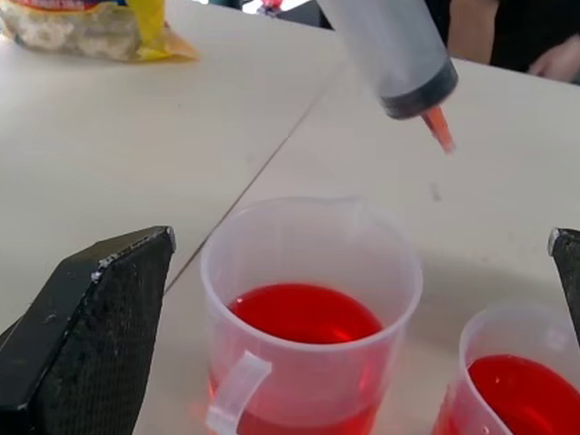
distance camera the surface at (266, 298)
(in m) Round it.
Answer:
around 0.28 m
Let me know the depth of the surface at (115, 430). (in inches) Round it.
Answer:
around 3 in
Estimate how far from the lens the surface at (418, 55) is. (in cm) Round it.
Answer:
around 23 cm
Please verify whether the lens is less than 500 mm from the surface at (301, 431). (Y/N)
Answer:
Y
